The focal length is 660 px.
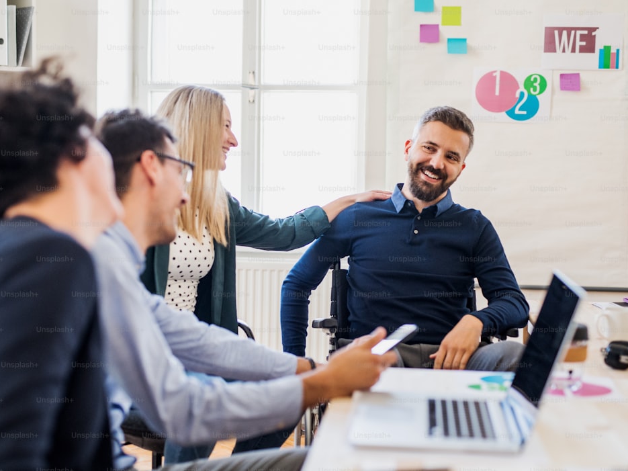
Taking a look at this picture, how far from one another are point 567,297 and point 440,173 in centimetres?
122

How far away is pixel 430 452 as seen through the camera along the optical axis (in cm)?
99

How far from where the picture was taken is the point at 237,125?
368 centimetres

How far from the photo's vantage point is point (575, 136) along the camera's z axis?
325 cm

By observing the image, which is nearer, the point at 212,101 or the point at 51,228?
the point at 51,228

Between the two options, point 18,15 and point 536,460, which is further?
point 18,15

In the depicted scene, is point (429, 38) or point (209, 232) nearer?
point (209, 232)

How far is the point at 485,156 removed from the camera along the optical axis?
10.8ft

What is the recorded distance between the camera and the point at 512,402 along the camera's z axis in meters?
1.26

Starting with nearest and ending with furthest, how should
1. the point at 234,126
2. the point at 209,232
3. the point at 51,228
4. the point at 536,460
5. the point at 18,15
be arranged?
1. the point at 51,228
2. the point at 536,460
3. the point at 209,232
4. the point at 18,15
5. the point at 234,126

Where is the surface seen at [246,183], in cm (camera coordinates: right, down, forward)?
(-38, -29, 368)

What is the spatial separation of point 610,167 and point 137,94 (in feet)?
8.36

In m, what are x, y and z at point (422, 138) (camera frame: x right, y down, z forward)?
(0.40, -0.36, 2.46)

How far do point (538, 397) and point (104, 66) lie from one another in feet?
9.58

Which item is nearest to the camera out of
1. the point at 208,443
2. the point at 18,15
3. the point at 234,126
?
the point at 208,443

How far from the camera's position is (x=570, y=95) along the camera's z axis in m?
3.24

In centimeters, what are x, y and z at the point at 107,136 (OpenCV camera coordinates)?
(-40, -19, 129)

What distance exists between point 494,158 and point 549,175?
285mm

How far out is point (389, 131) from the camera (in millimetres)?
3366

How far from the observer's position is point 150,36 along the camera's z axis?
373 cm

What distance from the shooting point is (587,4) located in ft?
10.5

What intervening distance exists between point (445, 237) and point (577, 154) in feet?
4.13
